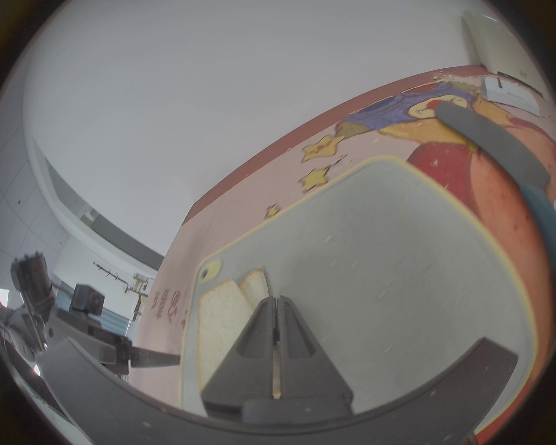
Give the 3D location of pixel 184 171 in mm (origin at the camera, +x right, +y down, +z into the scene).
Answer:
(-290, -161, 408)

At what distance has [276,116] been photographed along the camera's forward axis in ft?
0.93

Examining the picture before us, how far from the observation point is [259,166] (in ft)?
0.93

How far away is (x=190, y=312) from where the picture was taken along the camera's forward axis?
0.475 feet

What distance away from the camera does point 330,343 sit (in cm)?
6.1

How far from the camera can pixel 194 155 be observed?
36.6 centimetres

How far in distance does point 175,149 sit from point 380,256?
0.50m

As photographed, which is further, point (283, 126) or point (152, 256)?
point (152, 256)

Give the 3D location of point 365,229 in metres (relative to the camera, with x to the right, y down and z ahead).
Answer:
(0.054, 0.004, 0.086)

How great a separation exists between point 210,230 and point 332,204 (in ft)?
0.70

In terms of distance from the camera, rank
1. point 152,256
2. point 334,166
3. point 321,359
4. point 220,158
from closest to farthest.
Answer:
point 321,359 → point 334,166 → point 220,158 → point 152,256

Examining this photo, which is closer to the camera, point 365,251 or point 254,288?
point 365,251

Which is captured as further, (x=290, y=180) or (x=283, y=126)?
(x=283, y=126)

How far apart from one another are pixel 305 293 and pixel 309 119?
33.4cm

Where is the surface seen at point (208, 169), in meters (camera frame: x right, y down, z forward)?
(-0.203, -0.156, 0.401)

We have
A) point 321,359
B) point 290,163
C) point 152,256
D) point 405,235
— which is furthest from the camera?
point 152,256

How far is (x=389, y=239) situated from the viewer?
2.85 inches

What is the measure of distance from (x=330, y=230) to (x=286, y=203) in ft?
0.22

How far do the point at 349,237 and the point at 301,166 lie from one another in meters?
0.13

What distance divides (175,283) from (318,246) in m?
0.26

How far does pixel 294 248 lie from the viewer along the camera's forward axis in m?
0.11

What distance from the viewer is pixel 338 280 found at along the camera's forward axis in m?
0.08

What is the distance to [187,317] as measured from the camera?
0.15 m
